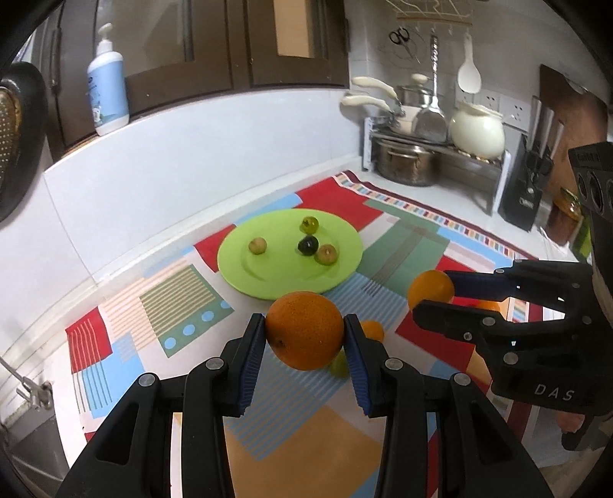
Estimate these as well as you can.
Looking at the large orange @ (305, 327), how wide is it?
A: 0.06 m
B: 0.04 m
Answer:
B: 0.04 m
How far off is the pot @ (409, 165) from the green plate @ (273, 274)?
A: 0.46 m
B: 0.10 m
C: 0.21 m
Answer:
A: 0.46 m
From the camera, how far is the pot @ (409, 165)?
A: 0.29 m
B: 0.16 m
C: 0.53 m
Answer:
C: 0.53 m
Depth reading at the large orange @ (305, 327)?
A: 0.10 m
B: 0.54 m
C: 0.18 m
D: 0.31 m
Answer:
A: 0.10 m
